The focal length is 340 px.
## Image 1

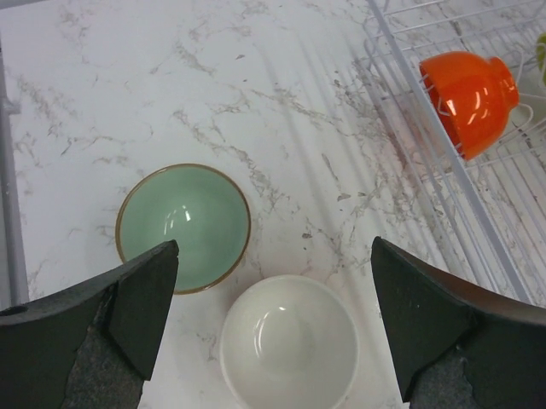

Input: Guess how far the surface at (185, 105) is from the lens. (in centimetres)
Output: ~40.8cm
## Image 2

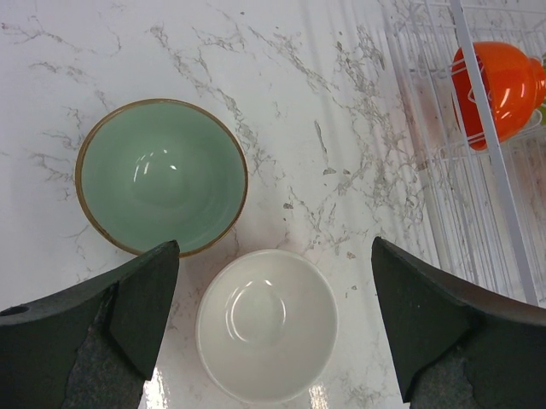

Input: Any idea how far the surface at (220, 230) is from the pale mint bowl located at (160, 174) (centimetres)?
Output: ~7.6cm
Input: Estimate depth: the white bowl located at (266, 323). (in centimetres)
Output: ~30.2cm
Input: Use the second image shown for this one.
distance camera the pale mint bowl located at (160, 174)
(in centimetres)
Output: ~28.1cm
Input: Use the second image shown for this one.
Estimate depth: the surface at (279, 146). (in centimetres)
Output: ~34.5cm
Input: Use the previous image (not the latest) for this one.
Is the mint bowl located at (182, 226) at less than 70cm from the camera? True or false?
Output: True
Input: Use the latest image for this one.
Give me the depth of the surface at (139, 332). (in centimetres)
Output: ~10.6cm
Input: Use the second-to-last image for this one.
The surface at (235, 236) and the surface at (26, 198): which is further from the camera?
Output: The surface at (26, 198)
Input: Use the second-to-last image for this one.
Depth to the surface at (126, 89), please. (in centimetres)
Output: ~41.2cm
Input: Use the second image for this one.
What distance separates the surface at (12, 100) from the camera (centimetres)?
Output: ~27.4cm
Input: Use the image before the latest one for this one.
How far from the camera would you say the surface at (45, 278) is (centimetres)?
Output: ~34.1cm
